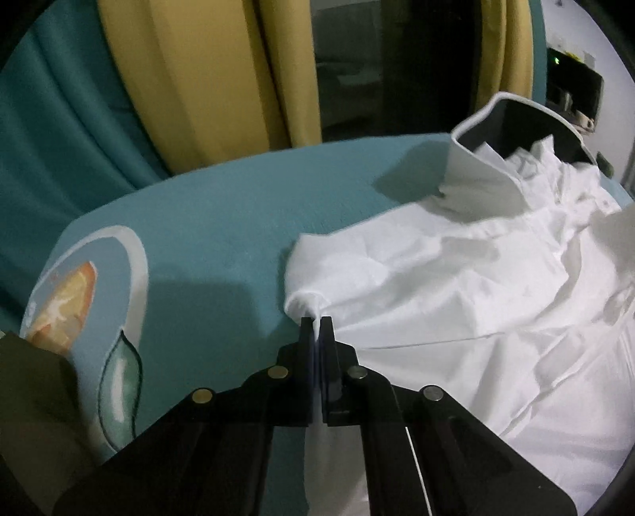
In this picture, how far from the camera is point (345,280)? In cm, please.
14.5

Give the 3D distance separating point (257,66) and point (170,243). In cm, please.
23.4

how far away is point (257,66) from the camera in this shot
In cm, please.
22.4

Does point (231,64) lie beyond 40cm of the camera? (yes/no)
No

